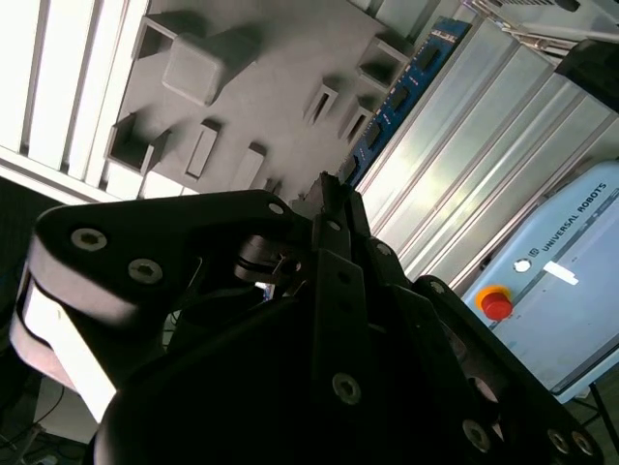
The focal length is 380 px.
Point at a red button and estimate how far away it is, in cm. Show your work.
Position in the image: (497, 307)
Edge pixels: (488, 294), (504, 318)
Size in the image = √((504 - 488)² + (318 - 294)²) = 29 px
True size ≈ 2.8 cm
Distance from the camera = focal length × true size / size in the image = 380 × 2.8 / 29 = 36.7 cm
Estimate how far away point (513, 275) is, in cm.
39.7
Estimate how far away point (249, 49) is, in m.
0.30
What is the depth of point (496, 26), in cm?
30.7
